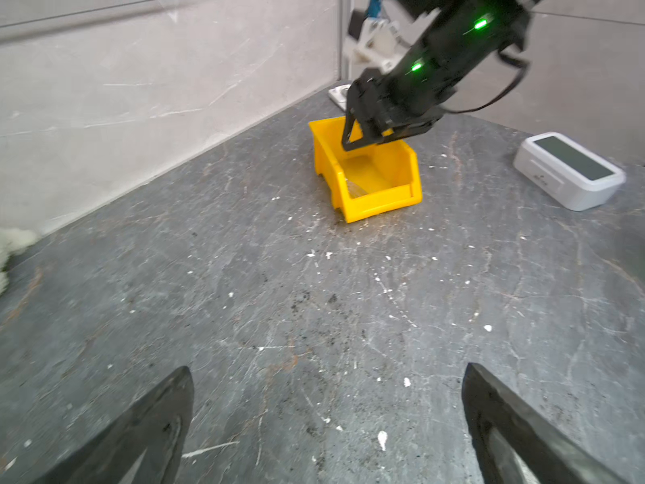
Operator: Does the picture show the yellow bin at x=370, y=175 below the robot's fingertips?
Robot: no
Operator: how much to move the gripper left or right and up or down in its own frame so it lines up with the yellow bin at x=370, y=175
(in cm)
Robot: 7.8 right and 4.3 down
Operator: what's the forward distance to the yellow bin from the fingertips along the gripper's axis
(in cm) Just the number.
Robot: 42.2
